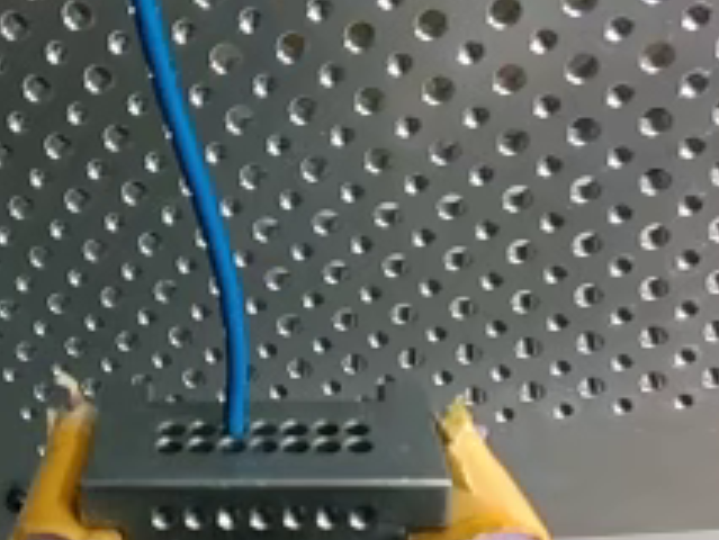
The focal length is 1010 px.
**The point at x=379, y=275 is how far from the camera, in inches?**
13.6

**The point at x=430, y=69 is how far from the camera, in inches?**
11.9

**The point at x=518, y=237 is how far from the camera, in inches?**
13.2

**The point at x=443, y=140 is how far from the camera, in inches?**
12.6

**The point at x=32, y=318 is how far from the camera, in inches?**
14.1

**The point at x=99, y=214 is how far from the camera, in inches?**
13.1

